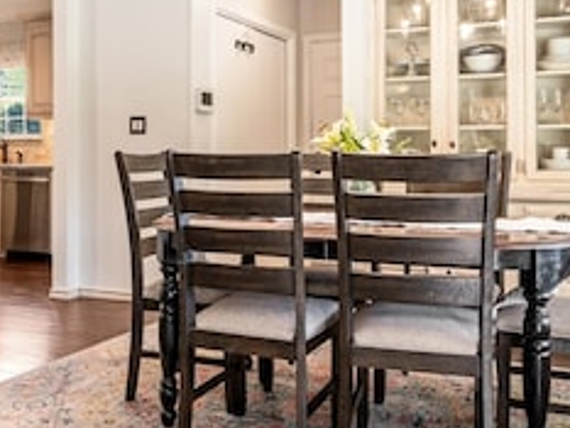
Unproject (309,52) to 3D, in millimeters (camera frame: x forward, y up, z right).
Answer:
(6496, 1405, 196)

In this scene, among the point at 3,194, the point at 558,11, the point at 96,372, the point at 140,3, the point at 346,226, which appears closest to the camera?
the point at 346,226

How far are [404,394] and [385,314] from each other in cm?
87

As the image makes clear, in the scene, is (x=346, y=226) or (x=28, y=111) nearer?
(x=346, y=226)

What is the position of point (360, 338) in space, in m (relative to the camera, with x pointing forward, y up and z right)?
(2.23, -0.35, 0.21)

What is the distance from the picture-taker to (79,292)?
16.3 ft

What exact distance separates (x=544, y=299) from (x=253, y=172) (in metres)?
0.89

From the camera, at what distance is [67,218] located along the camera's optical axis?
194 inches

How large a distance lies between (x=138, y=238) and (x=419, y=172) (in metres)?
1.27

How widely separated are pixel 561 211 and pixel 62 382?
8.43 ft

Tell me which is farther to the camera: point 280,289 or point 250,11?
point 250,11

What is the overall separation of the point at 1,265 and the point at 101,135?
2.47 metres

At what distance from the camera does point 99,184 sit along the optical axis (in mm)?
4921

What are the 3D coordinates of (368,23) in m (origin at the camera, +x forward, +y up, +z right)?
(4.27, 1.09, 0.46)

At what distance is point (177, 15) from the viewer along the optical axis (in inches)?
184

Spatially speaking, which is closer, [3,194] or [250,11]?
[250,11]

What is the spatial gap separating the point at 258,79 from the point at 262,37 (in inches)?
13.8

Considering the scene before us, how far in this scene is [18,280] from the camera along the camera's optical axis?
586cm

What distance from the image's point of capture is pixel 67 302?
191 inches

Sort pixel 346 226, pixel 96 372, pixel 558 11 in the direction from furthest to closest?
pixel 558 11
pixel 96 372
pixel 346 226

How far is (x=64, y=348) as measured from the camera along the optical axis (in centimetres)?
369

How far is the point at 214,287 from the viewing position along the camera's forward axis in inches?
92.6

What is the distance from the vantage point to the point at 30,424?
2.64 meters
